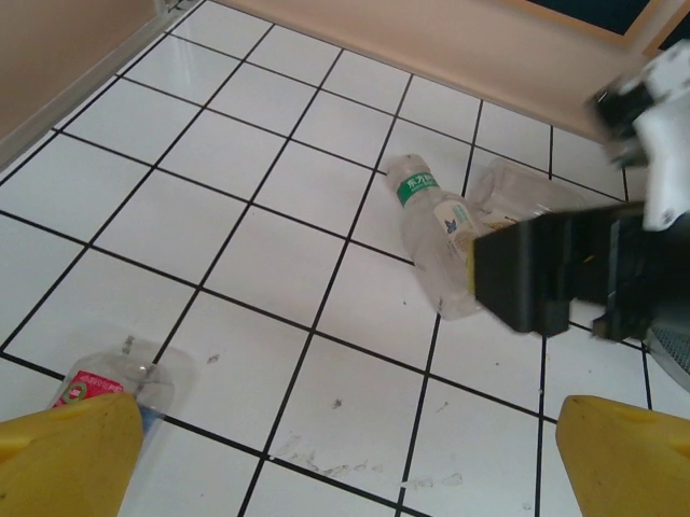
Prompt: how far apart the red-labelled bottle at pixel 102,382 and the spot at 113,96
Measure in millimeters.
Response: 332 millimeters

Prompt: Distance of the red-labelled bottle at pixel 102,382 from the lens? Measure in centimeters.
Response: 24.8 centimeters

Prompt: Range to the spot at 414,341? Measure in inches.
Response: 14.2 inches

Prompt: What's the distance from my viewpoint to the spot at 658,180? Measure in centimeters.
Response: 18.8 centimeters

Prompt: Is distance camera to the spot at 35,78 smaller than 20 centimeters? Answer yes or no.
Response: no

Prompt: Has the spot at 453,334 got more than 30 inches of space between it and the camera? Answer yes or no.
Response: no

